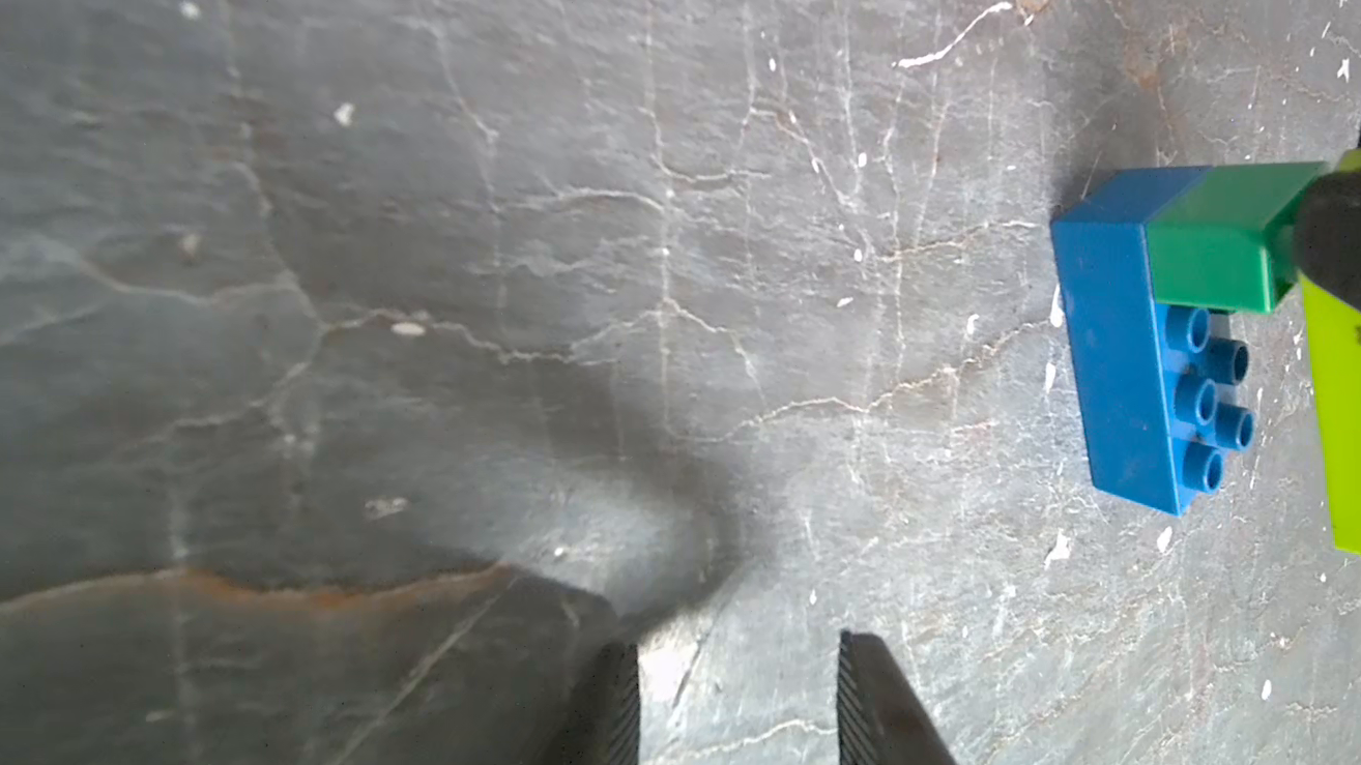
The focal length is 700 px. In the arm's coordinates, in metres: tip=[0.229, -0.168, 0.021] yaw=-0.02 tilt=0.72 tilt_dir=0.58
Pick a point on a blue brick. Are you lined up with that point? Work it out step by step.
Blue brick: pixel (1139, 365)
Going straight down, the gripper lands at: (697, 649)
Error right in the picture: about 0.095 m
Error up in the picture: about 0.032 m
Picture right, in the arm's axes = (cos(yaw), sin(yaw)) = (cos(-0.02), sin(-0.02)) = (1.000, -0.020)
Picture up, in the arm's axes = (-sin(yaw), cos(yaw)) = (0.020, 1.000)
Move = error right * picture right + error up * picture up = 0.095 * (1.000, -0.020) + 0.032 * (0.020, 1.000) = (0.096, 0.030) m
Target = tip + move = (0.229, -0.168) + (0.096, 0.030) = (0.325, -0.138) m
Distance to move = sqrt(0.096^2 + 0.030^2) = 0.101 m
Lined up (within 0.02 m)? 0.101 >= 0.02, so no
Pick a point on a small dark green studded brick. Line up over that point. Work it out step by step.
Small dark green studded brick: pixel (1222, 232)
Going straight down, the gripper lands at: (697, 649)
Error right in the picture: about 0.086 m
Error up in the picture: about 0.058 m
Picture right, in the arm's axes = (cos(yaw), sin(yaw)) = (cos(-0.02), sin(-0.02)) = (1.000, -0.020)
Picture up, in the arm's axes = (-sin(yaw), cos(yaw)) = (0.020, 1.000)
Move = error right * picture right + error up * picture up = 0.086 * (1.000, -0.020) + 0.058 * (0.020, 1.000) = (0.087, 0.056) m
Target = tip + move = (0.229, -0.168) + (0.087, 0.056) = (0.316, -0.112) m
Distance to move = sqrt(0.087^2 + 0.056^2) = 0.103 m
Lined up already (within 0.02 m)? 0.103 >= 0.02, so no
